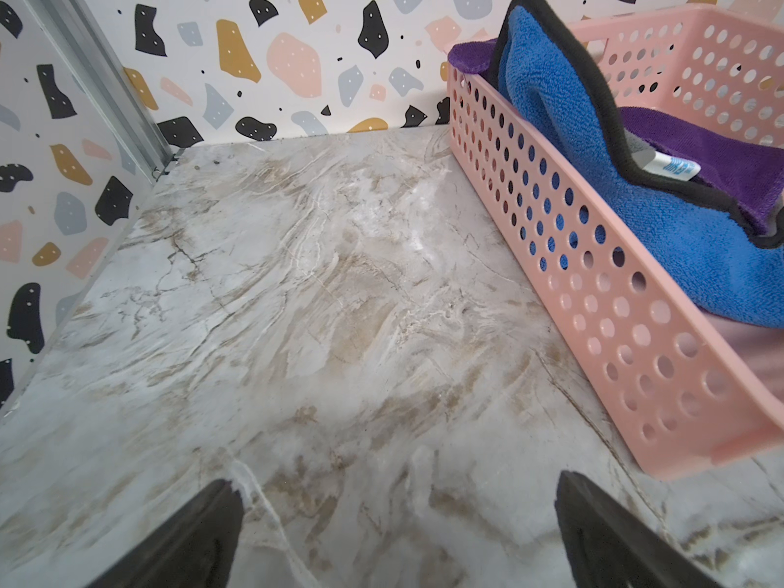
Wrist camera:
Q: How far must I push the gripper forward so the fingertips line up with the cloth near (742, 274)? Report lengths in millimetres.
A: 102 mm.
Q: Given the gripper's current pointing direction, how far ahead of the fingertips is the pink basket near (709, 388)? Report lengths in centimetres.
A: 2.0 cm.
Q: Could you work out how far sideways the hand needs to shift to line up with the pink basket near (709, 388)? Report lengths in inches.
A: Right 3.9 in.
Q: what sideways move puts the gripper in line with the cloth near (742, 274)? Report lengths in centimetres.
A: Right 18.5 cm.
